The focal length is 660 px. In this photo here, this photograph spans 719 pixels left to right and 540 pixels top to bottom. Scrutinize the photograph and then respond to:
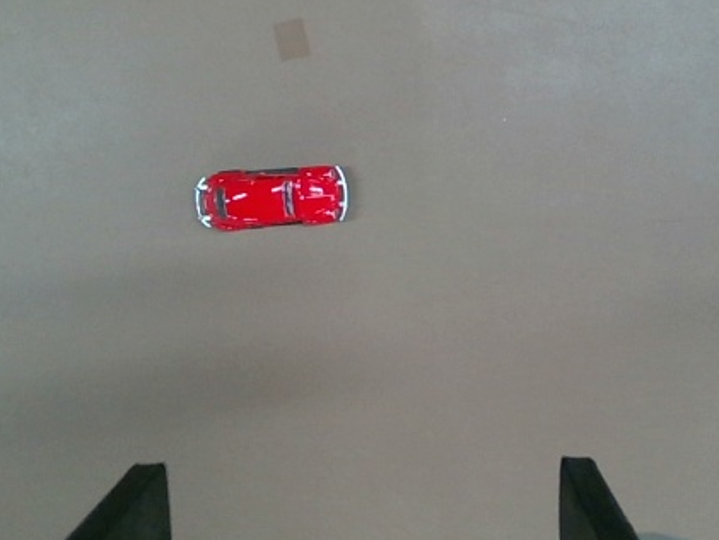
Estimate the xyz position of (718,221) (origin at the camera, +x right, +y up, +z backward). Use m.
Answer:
(0.292, 0.039, -0.515)

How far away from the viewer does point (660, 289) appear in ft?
1.735

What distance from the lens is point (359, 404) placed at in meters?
0.562

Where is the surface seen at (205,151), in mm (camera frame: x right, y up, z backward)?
(-120, 94, -527)

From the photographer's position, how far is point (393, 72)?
1.660ft

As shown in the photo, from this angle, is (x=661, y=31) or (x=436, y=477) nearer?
(x=661, y=31)

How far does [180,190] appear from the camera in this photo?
21.03 inches

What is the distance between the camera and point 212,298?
1.805 ft

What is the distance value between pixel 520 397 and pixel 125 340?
32.8cm

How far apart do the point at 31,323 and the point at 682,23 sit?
57.3cm

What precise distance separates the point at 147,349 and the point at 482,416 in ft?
0.925

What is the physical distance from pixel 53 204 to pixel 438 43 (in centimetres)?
32.9

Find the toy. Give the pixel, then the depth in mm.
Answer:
(270, 197), 505 mm

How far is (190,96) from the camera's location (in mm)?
519

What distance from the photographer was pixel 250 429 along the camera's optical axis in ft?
1.872

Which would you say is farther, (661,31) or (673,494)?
(673,494)

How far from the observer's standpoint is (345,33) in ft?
1.647

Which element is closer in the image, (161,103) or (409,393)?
(161,103)
